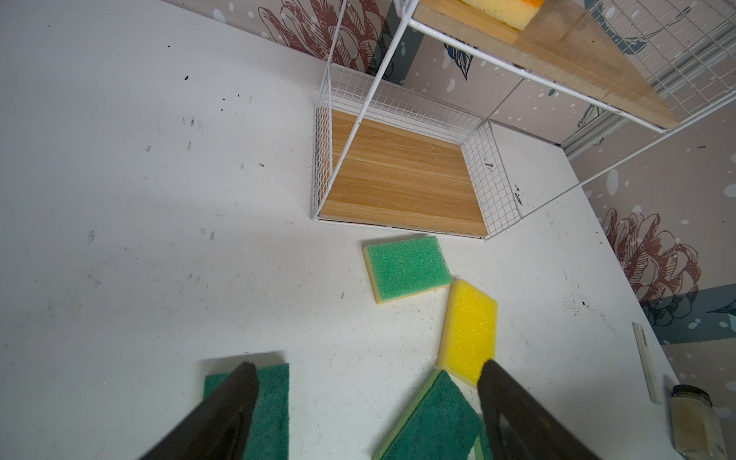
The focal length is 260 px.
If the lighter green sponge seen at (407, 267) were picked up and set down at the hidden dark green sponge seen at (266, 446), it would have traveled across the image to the left.
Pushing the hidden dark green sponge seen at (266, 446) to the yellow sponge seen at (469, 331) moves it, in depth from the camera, farther
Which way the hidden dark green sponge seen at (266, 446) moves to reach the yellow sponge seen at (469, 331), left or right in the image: right.
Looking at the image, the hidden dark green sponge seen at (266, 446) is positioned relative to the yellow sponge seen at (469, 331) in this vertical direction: down.
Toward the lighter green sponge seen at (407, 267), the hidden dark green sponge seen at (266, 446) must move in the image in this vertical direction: up.
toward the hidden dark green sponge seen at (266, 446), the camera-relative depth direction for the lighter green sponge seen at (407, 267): closer
